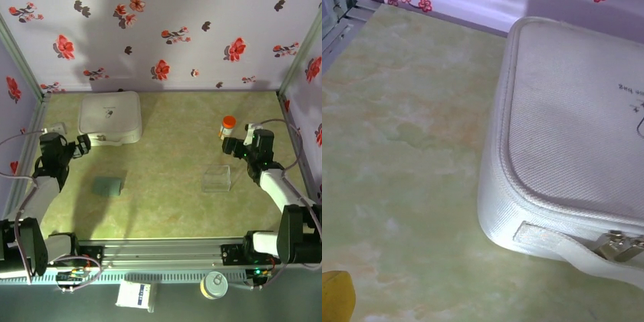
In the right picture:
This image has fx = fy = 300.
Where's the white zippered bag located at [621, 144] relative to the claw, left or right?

right

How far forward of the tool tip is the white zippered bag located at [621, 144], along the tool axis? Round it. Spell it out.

fourteen centimetres

